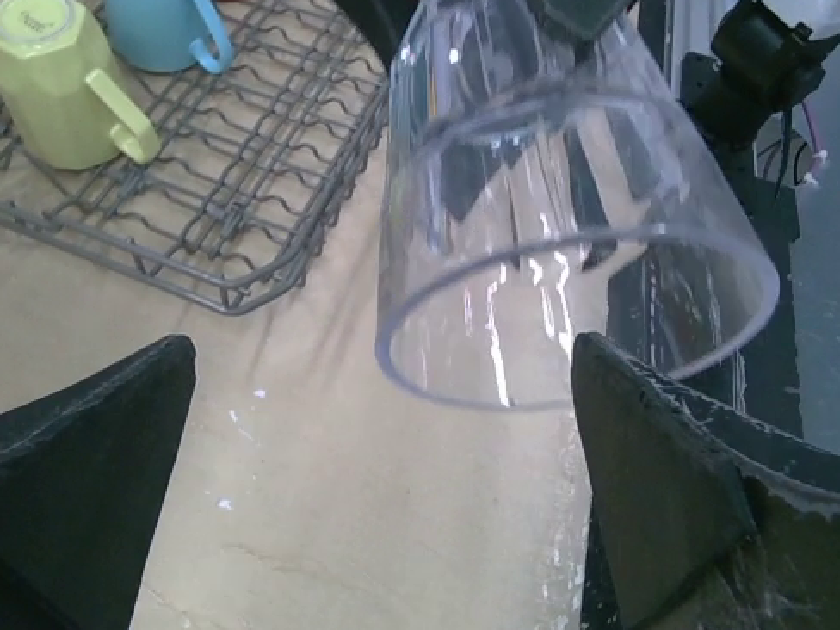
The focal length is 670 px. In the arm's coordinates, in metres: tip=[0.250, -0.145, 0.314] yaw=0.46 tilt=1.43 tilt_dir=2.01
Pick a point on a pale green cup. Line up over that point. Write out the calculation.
Pale green cup: at (49, 78)
Spot straight below the gripper: (381, 350)
Gap right in the picture ≈ -0.203 m
Gap up in the picture ≈ 0.264 m
Picture right, in the arm's axes = (cos(yaw), sin(yaw)) = (cos(0.46), sin(0.46)) = (0.896, 0.444)
Picture up, in the arm's axes = (-sin(yaw), cos(yaw)) = (-0.444, 0.896)
Move = gap right × picture right + gap up × picture up = -0.203 × (0.896, 0.444) + 0.264 × (-0.444, 0.896) = (-0.299, 0.146) m
Target = tip + move = (0.250, -0.145) + (-0.299, 0.146) = (-0.049, 0.001) m
Length of the move = √((-0.299)² + 0.146²) = 0.333 m
Lined up already (within 0.02 m)? 0.333 ≥ 0.02, so no
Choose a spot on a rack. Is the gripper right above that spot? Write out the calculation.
Rack: at (247, 250)
Spot straight below the gripper: (381, 350)
Gap right in the picture ≈ -0.076 m
Gap up in the picture ≈ 0.209 m
Picture right, in the arm's axes = (cos(yaw), sin(yaw)) = (cos(0.46), sin(0.46)) = (0.896, 0.444)
Picture up, in the arm's axes = (-sin(yaw), cos(yaw)) = (-0.444, 0.896)
Move = gap right × picture right + gap up × picture up = -0.076 × (0.896, 0.444) + 0.209 × (-0.444, 0.896) = (-0.161, 0.154) m
Target = tip + move = (0.250, -0.145) + (-0.161, 0.154) = (0.089, 0.009) m
Length of the move = √((-0.161)² + 0.154²) = 0.223 m
Lined up (within 0.02 m)? 0.223 ≥ 0.02, so no
